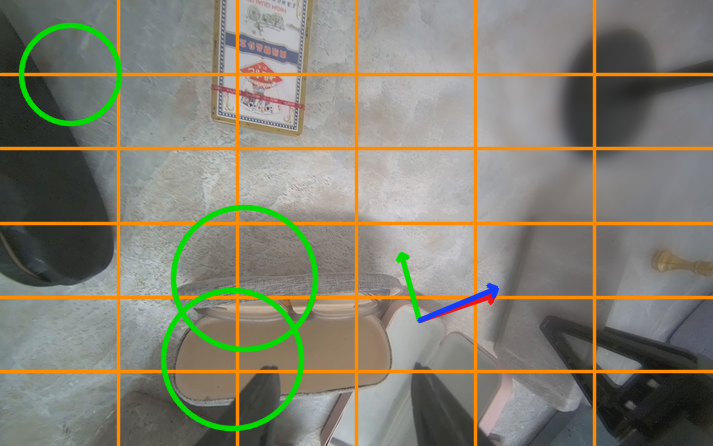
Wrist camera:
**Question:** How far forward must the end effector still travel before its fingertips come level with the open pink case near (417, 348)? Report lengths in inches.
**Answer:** 4.5 inches

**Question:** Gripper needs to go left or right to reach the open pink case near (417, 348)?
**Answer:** right

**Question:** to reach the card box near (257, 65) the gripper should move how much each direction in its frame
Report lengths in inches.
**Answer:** left 2.3 inches, then up 4.2 inches, then forward 5.1 inches

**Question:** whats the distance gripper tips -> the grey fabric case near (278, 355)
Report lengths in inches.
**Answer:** 4.4 inches

